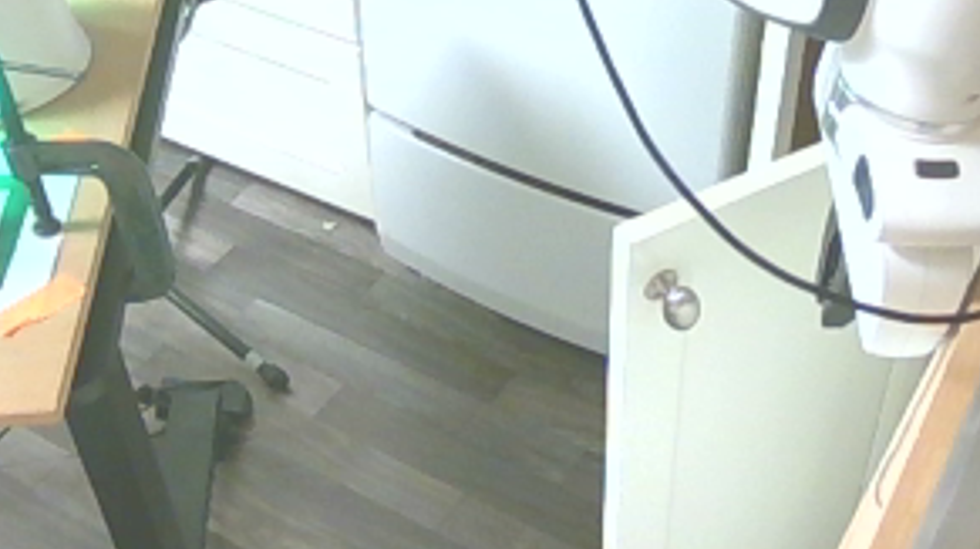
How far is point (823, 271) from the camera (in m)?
0.81
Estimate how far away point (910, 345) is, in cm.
67.0
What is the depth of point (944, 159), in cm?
64.0
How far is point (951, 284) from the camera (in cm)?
64.5
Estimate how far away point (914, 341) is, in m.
0.67
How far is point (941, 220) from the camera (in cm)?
62.6
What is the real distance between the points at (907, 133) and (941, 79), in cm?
3.6
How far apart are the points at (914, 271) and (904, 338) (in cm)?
4.5
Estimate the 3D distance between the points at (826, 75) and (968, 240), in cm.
18.5
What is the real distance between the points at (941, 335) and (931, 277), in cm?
4.1
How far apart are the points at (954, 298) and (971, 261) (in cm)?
2.1
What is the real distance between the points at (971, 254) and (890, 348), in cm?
6.7
